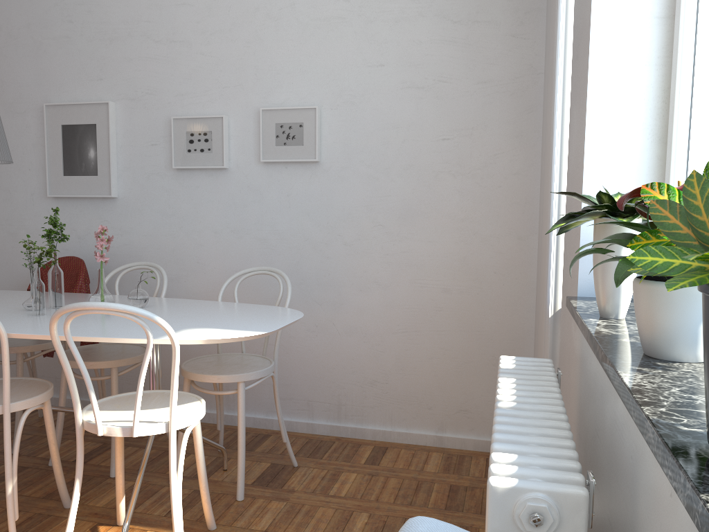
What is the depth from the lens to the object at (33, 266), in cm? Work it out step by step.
Opposite edges: (31, 238), (34, 313)
Real size across the line of sight ~ 30.4 cm
Size in pixels = sqrt((34 - 31)**2 + (313 - 238)**2) = 75 px
Focal length ~ 610 px
Depth = focal length * real size / size in pixels = 610 * 30.4 / 75 = 247.3 cm
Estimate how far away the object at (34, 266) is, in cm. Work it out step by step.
Opposite edges: (30, 236), (34, 314)
Real size across the line of sight ~ 30.1 cm
Size in pixels = sqrt((34 - 30)**2 + (314 - 236)**2) = 78 px
Depth = focal length * real size / size in pixels = 610 * 30.1 / 78 = 235.4 cm
